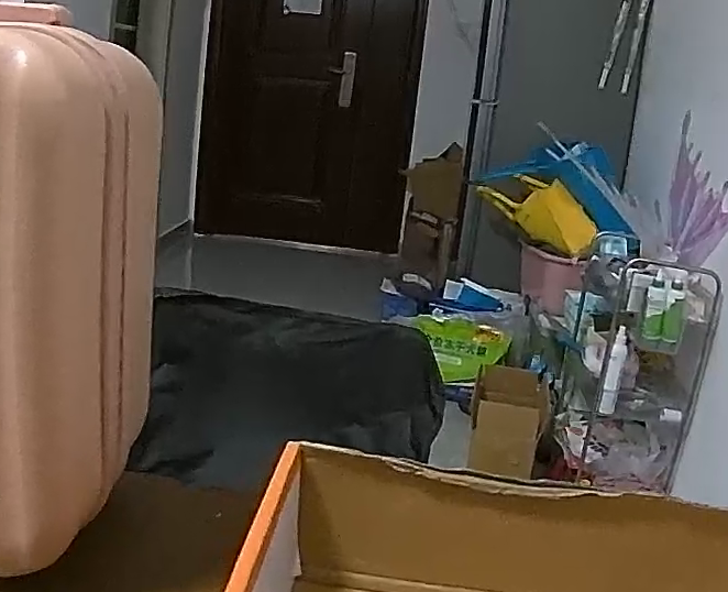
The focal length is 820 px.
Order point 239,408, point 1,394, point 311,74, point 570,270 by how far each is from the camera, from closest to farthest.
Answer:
point 1,394
point 239,408
point 570,270
point 311,74

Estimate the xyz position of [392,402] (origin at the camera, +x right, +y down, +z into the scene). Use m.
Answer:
(0.038, 0.142, 1.105)

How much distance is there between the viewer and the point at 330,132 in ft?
15.003

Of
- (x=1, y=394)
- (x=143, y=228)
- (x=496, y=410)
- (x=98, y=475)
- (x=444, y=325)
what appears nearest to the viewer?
(x=1, y=394)

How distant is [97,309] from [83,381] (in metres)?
0.029

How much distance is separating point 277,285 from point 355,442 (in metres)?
2.803

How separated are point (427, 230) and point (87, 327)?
159.19 inches

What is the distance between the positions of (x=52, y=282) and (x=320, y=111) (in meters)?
4.380

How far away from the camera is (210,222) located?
4750mm

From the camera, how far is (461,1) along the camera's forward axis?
4.325 metres

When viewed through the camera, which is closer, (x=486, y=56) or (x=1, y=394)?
(x=1, y=394)

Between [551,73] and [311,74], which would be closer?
[551,73]

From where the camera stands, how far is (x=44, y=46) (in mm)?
273

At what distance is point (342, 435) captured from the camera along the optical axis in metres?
1.118

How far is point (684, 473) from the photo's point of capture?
1.870 m

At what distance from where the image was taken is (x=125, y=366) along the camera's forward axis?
0.372 metres

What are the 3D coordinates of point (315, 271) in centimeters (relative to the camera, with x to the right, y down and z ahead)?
(-24.9, -12.9, 422.0)

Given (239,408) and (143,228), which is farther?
(239,408)

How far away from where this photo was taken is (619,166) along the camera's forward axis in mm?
2801

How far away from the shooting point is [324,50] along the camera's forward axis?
4.453 m

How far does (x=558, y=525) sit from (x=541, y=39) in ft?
8.595

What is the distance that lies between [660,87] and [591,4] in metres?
0.414

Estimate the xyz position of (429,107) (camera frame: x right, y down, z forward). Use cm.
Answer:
(36.5, -105.7, 450.7)
